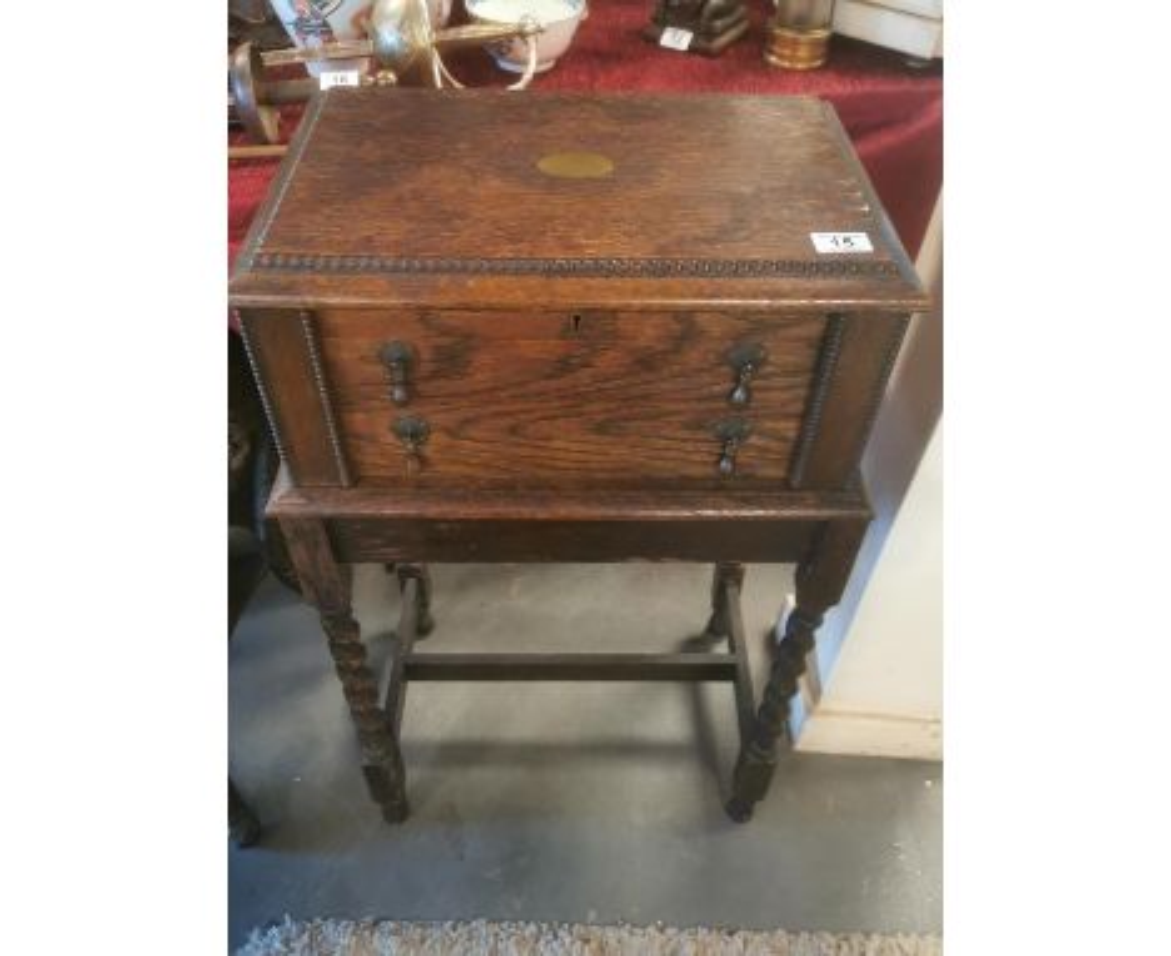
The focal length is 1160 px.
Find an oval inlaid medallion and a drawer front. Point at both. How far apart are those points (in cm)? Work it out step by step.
Oval inlaid medallion: pixel (576, 166), depth ≈ 92.2 cm
Drawer front: pixel (566, 396), depth ≈ 87.7 cm
Offset across the image ≈ 18.6 cm
Depth offset = 92.2 − 87.7 = 4.5 cm
Distance = √(offset across the image² + depth offset²) = √(18.6² + 4.5²) = 19.1 cm
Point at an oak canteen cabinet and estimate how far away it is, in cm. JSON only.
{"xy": [571, 369], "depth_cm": 85.9}
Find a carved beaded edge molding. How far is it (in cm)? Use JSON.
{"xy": [566, 264], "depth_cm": 81.9}
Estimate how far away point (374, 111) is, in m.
0.985
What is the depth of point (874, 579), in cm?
122.3
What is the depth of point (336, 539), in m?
0.988
